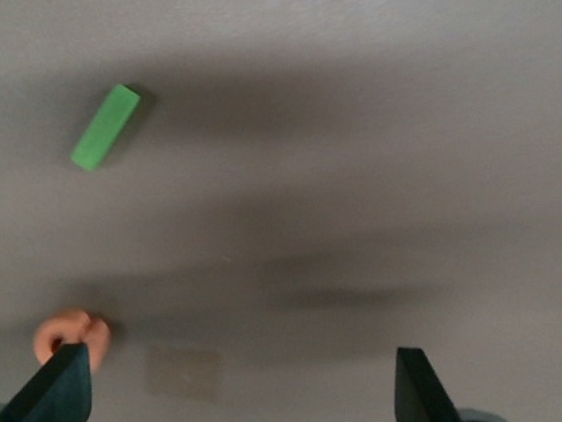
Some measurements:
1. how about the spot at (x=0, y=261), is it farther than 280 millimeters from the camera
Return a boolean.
False
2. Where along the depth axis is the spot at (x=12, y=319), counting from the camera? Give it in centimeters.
20.8
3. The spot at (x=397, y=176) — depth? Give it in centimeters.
18.8
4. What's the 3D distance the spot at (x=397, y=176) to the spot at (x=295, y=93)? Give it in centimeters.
4.8
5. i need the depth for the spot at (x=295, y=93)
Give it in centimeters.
17.9
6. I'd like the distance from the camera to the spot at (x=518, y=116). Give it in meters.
0.181
